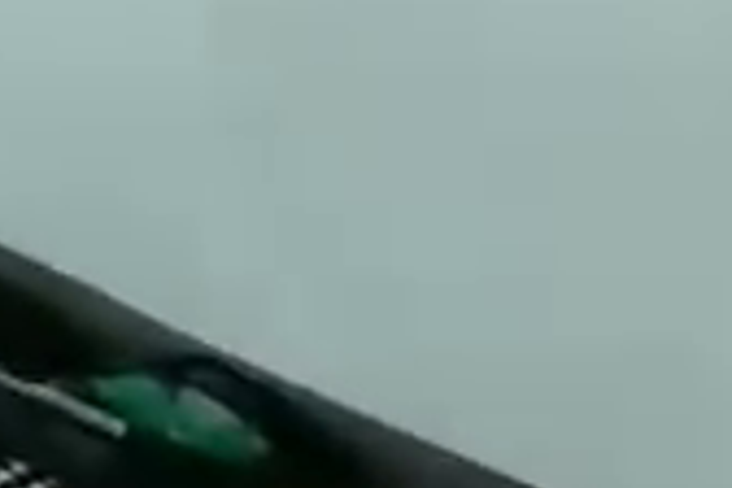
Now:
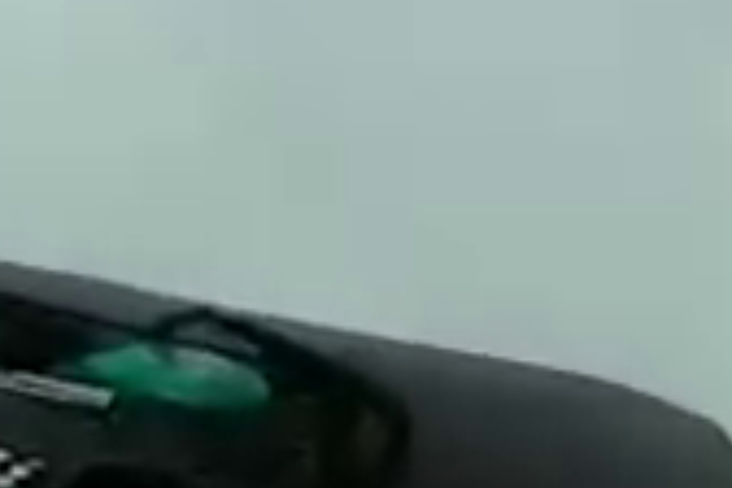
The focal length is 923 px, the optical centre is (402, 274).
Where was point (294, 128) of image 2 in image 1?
[316, 189]
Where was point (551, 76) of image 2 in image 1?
[575, 197]
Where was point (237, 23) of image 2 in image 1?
[285, 74]
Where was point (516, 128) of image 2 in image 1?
[530, 240]
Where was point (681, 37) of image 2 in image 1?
[707, 188]
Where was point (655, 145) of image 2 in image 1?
[658, 286]
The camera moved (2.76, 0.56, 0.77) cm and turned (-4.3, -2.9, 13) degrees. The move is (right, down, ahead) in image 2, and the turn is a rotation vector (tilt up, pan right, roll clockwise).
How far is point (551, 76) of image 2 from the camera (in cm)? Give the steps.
Match in image 1: (575, 197)
Lens distortion: small
Without the rotation = (575, 197) rotated by (4.3, 2.9, -13) degrees = (595, 83)
Shift in x = 595 - 551 = 44 px
Pixels from centre = 595 - 402 = 193 px
Depth = (focal length * move right - pixels from centre * move ahead) / shift = (923 * 2.76 - 193 * 0.77) / 44 = (2547.48 - 148.61) / 44 = 2398.87 / 44 = 54.5 cm
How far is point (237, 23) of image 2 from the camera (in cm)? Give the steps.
Match in image 1: (285, 74)
Lens distortion: too large to triangulate
Depth by eye ~ 57.2 cm
